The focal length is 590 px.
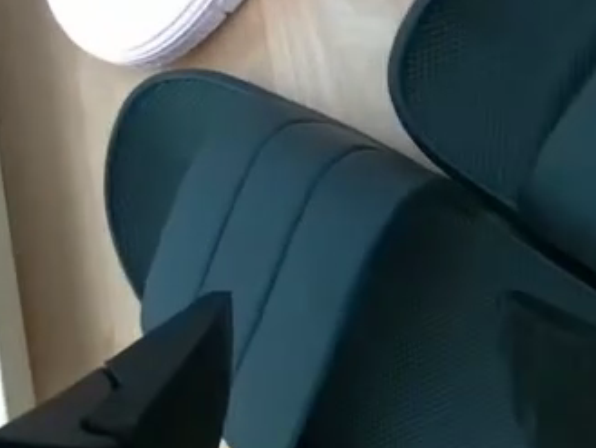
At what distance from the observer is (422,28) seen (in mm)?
156

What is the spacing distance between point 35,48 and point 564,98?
22.9 cm

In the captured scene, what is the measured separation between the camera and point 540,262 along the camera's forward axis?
145mm

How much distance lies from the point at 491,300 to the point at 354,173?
1.95 inches

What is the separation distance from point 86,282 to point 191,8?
0.124 m

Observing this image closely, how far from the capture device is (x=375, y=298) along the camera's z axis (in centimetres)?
16.2

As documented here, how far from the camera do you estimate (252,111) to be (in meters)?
0.166

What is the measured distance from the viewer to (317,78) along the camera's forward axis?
200 mm

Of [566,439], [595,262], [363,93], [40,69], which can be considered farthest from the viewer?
[40,69]

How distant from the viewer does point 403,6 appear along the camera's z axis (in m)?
0.186

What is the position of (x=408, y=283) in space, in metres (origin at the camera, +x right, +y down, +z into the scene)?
(0.030, 0.016, 0.160)

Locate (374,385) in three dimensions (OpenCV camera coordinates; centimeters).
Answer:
(2.1, 4.4, 16.1)

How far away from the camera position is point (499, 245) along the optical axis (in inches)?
5.91

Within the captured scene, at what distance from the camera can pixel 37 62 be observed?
0.267 meters

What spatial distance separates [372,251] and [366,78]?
3.14 inches

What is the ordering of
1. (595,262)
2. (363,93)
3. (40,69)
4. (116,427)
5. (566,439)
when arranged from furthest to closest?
(40,69) > (363,93) > (595,262) > (566,439) > (116,427)

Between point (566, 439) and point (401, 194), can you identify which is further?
point (401, 194)

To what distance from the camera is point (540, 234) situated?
0.140m

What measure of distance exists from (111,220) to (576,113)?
153 millimetres

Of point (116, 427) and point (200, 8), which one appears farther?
point (200, 8)

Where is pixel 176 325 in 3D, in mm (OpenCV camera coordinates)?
(-18, 15, 90)

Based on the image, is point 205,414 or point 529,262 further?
point 529,262

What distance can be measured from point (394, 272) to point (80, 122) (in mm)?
163
